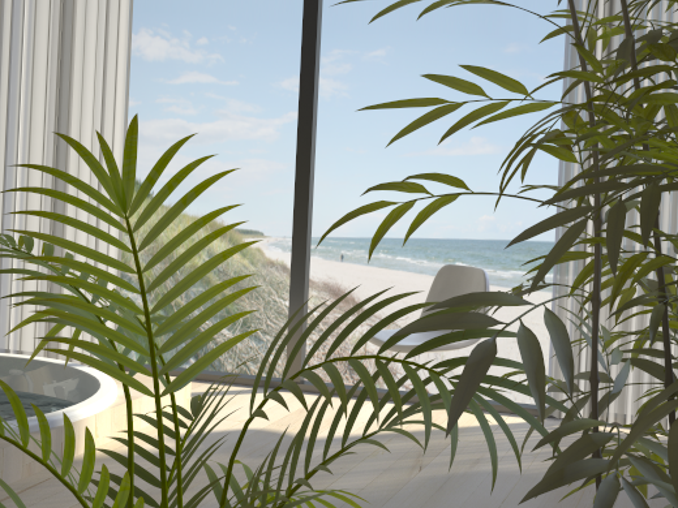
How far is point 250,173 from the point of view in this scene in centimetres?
1541

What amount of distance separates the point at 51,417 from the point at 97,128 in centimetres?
190

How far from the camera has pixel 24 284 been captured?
583 cm

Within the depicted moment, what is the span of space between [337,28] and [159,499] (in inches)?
481

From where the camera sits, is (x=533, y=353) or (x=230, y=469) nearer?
(x=533, y=353)

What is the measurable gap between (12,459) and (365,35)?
39.7ft

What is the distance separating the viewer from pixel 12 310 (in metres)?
5.86

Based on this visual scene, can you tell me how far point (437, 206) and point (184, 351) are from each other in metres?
0.37

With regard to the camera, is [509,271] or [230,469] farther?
[509,271]

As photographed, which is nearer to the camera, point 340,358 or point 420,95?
point 340,358

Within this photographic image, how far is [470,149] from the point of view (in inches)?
607

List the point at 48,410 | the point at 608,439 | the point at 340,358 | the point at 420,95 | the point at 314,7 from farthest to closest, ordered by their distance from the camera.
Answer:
the point at 420,95, the point at 314,7, the point at 48,410, the point at 340,358, the point at 608,439

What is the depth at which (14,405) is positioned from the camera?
139 cm

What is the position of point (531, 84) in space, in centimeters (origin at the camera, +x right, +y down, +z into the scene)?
(257, -227, 1520)

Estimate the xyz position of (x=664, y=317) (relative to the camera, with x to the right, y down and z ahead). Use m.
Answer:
(0.38, 0.07, 1.34)

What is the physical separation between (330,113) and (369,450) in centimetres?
1130

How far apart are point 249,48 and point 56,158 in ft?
32.0

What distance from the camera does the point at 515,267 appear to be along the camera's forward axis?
15434 mm

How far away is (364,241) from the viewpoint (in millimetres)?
15643

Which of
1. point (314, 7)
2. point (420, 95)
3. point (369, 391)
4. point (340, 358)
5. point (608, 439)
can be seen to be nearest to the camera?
point (608, 439)

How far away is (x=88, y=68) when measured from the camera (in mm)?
5653

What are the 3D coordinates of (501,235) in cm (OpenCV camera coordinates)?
(219, -25, 1545)

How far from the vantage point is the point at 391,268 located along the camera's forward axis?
617 inches
